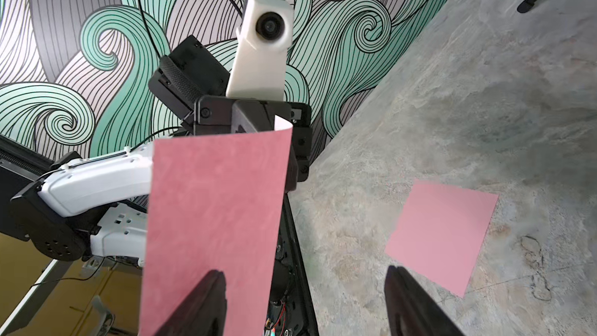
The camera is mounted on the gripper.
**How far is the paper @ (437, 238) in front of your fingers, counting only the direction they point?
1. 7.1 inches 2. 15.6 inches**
1. 7.1 inches

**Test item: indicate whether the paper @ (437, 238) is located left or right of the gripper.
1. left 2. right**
2. right

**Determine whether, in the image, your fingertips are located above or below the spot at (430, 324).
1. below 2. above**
2. above

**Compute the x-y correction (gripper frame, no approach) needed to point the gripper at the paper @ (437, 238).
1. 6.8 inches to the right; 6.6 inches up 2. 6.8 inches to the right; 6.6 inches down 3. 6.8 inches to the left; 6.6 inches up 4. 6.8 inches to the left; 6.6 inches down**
2. 6.8 inches to the right; 6.6 inches down

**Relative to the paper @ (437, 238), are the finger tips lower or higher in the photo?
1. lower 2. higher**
1. lower

